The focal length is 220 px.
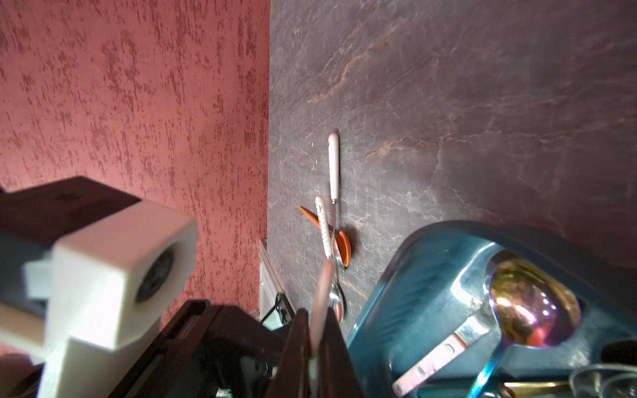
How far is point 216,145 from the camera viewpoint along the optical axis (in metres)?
0.57

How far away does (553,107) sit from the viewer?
123mm

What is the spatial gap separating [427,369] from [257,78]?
23.83 inches

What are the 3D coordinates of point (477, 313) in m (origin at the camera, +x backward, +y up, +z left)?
(-0.156, -0.078, -0.114)

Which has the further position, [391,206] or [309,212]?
[309,212]

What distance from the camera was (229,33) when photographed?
19.90 inches

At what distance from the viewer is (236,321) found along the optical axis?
0.414ft

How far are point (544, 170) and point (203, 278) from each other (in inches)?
30.78

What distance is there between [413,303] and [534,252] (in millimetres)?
130

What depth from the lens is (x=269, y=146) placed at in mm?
557

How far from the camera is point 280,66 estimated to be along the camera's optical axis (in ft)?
1.50

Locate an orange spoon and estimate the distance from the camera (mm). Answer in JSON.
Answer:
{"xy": [341, 245], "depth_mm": 297}

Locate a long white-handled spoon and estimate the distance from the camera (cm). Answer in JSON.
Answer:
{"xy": [333, 165], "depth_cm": 29.9}

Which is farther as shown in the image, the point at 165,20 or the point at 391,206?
the point at 165,20

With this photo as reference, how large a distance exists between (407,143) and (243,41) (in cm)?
49.7

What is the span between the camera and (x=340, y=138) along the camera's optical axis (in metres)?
0.30

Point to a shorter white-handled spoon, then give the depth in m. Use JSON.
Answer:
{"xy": [322, 224], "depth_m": 0.318}

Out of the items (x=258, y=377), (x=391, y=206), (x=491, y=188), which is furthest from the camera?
(x=391, y=206)

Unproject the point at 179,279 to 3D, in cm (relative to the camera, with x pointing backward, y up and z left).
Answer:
(-8.2, -2.9, 4.9)

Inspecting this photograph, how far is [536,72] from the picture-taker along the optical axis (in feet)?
0.42
